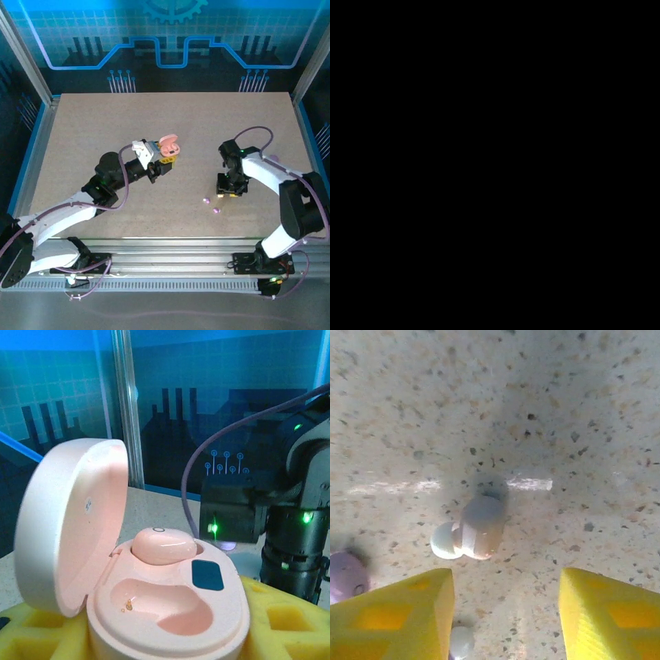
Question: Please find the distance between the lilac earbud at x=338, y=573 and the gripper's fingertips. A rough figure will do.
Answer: 64 millimeters

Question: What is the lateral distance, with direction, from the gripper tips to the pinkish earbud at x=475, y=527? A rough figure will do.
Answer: Left by 9 millimeters

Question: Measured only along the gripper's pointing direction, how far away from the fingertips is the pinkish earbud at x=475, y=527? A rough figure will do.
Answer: 11 millimeters

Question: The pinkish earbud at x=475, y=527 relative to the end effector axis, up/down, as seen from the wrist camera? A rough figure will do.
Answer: Up by 12 millimeters

